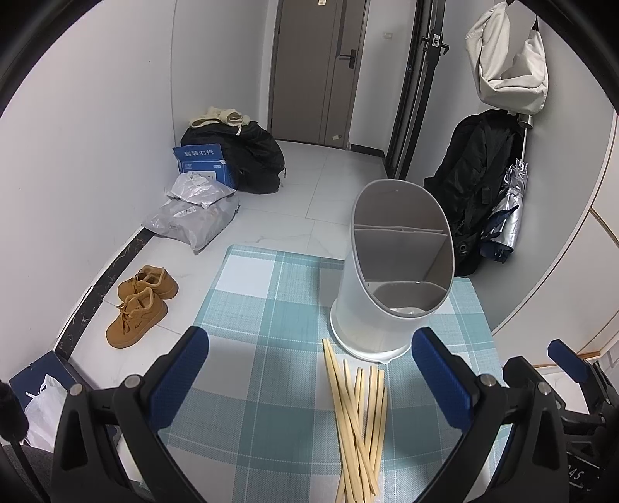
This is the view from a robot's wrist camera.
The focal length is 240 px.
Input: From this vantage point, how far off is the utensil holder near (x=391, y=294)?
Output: About 21.1 centimeters
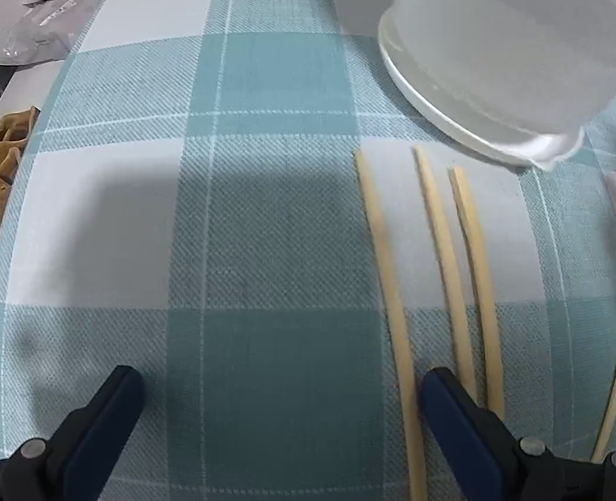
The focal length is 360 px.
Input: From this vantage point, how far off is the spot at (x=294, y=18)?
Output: About 17.2 centimeters
